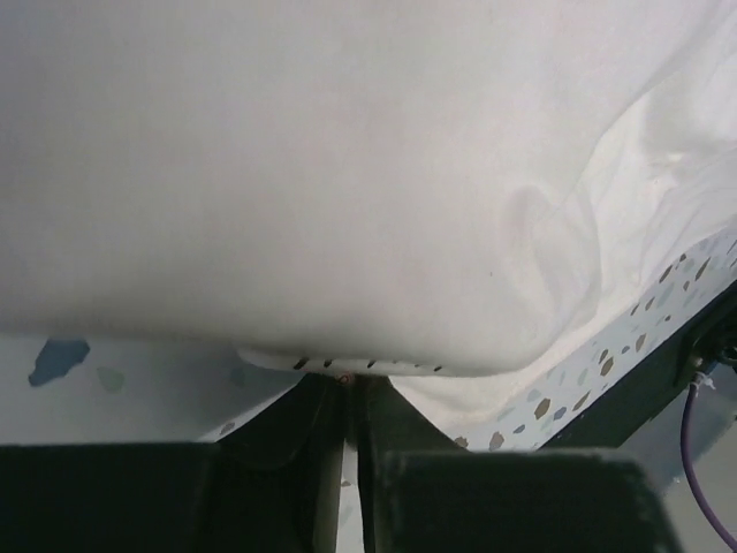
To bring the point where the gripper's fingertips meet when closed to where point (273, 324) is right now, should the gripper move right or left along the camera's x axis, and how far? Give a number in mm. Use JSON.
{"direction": "left", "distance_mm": 19}

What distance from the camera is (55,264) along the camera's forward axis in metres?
0.09

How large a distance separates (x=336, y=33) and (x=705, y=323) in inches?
16.91

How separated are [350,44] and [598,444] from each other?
391 mm

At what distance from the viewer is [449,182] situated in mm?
139

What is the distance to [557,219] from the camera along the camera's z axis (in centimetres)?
18.0

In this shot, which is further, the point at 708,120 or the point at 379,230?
the point at 708,120

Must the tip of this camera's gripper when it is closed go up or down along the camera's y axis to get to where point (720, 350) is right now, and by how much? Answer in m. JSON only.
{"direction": "down", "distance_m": 0.043}

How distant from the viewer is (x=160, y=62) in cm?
8.4

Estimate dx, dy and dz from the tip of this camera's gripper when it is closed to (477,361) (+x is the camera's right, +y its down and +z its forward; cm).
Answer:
(4.8, 0.7, 2.6)

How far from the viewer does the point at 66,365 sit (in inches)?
4.00

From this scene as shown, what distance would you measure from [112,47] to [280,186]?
0.04 meters

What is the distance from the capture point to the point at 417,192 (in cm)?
13.4

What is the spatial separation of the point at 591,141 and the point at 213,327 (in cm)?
15.3

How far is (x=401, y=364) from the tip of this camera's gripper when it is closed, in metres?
0.02

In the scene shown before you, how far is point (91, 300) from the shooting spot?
94 millimetres

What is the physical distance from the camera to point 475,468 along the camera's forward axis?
3.2 centimetres

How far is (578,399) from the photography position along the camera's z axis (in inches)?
12.36

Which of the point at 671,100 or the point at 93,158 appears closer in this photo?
the point at 93,158

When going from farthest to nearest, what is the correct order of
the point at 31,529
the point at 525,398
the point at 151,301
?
1. the point at 525,398
2. the point at 151,301
3. the point at 31,529

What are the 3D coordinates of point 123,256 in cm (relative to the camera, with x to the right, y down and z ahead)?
(-5.3, -0.5, 9.3)

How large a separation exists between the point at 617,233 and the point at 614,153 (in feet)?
0.15

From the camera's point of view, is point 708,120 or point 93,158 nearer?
point 93,158

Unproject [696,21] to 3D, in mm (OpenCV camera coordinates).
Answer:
(124, -100, 172)

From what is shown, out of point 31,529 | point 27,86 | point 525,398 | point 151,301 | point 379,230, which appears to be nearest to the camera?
point 31,529

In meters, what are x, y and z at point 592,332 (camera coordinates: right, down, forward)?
(0.123, 0.030, 0.254)
